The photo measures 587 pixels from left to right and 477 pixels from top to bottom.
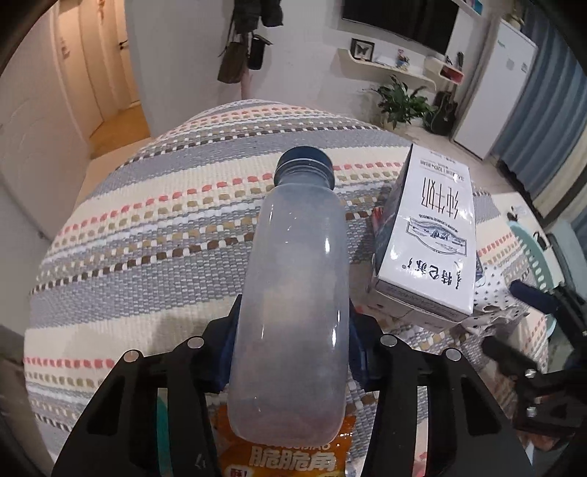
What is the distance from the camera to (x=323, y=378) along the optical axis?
0.069m

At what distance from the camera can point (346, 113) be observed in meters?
1.627

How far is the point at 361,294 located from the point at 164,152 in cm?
22.7

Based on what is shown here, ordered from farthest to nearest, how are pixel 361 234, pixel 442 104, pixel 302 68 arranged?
pixel 442 104
pixel 302 68
pixel 361 234

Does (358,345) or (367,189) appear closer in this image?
(358,345)

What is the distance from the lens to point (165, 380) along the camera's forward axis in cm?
6.0

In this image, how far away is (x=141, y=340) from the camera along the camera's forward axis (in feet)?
0.355

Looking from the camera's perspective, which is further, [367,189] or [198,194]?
[367,189]

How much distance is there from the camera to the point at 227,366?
71 mm

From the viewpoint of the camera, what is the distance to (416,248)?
10.1cm

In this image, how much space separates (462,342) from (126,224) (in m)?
0.288

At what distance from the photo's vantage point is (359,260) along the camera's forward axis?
156 mm

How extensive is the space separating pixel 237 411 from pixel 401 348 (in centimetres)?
6.5

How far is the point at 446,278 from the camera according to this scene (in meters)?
0.092

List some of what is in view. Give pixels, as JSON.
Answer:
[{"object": "clear plastic bottle", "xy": [294, 286]}]

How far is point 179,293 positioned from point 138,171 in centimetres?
14.1

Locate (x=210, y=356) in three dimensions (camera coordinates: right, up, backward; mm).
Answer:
(-30, -41, -71)

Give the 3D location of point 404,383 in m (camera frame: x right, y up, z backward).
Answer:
(0.034, -0.043, -0.053)
